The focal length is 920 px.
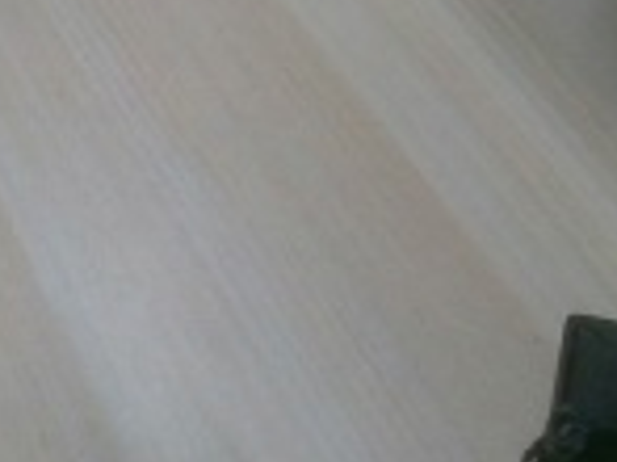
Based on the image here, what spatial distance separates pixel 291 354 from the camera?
16.2 centimetres

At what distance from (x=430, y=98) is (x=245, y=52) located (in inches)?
1.62

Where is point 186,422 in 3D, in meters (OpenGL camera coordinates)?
(-0.020, -0.032, -0.150)

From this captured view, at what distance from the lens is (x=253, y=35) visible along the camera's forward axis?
0.688 feet

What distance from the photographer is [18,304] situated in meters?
0.156

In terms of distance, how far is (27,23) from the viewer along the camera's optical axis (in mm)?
199

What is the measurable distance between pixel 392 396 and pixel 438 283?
0.027 metres

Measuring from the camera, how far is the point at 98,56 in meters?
0.196

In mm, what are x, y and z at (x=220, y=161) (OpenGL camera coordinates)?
(-18, 14, -185)

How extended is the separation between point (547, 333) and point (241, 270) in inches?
2.24

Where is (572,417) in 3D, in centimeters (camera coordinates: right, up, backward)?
(2.6, -1.9, -9.8)

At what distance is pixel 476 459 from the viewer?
0.157 metres

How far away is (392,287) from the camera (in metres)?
0.175

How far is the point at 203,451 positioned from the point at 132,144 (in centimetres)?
6.7

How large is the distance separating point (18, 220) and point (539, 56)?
124 millimetres

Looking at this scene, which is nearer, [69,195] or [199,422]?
[199,422]

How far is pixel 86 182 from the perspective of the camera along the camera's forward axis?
0.576 ft

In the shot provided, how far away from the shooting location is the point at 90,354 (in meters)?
0.153
